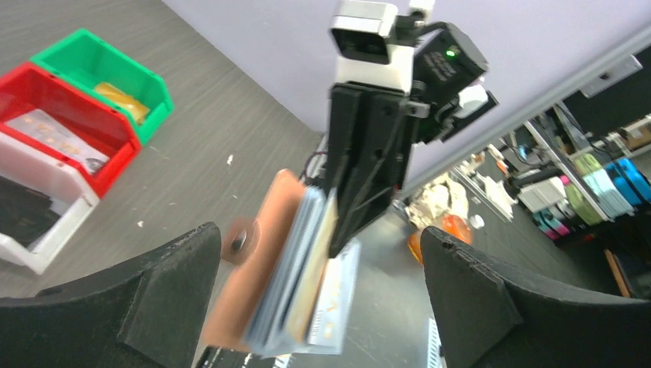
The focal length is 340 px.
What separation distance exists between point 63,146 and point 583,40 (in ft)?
3.191

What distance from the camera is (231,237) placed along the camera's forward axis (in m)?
0.190

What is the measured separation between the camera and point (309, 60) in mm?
849

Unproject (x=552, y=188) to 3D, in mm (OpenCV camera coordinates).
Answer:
(2858, 59, 4193)

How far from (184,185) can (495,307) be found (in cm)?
60.6

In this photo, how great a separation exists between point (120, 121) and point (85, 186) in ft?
0.394

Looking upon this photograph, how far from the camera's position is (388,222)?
0.947 m

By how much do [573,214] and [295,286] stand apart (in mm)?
5083

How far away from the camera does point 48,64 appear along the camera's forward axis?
0.482 meters

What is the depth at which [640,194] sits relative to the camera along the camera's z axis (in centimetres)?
377.0

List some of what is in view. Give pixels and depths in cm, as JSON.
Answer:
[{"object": "green bin", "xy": [73, 53], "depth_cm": 54.8}, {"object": "holder", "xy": [263, 269], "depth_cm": 19.4}]

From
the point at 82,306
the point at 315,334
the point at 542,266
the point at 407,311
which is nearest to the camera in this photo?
the point at 82,306

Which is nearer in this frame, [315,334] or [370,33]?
[370,33]

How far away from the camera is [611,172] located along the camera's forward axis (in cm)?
389.5

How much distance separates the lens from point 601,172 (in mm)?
4002

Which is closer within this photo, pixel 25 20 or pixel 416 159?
pixel 25 20

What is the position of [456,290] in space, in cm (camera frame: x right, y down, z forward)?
(4.2, 3.4, 10.7)

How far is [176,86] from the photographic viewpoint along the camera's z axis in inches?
28.23
